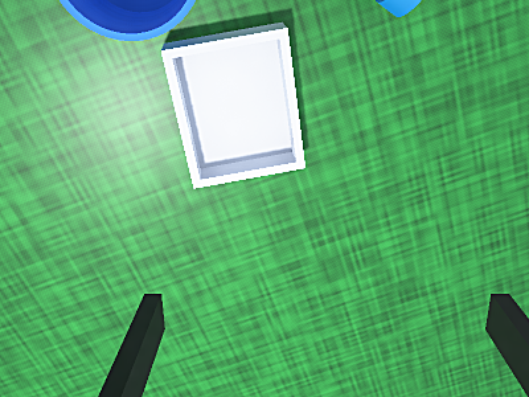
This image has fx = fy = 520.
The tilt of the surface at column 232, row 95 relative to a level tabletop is 0 deg.
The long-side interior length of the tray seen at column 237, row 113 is 7 centimetres.
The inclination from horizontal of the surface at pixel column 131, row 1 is 0 deg.
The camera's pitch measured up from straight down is 27 deg.
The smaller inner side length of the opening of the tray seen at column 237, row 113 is 6 centimetres.
